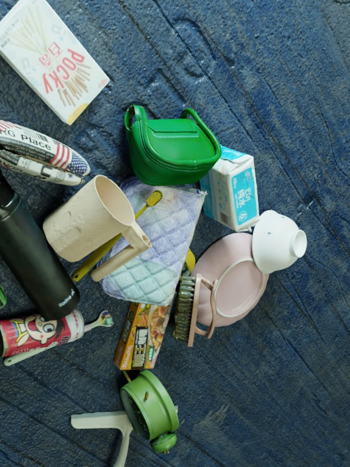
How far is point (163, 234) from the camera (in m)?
0.892
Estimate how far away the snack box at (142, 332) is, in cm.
103.7
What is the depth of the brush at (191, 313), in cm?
102.6
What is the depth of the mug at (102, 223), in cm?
83.7
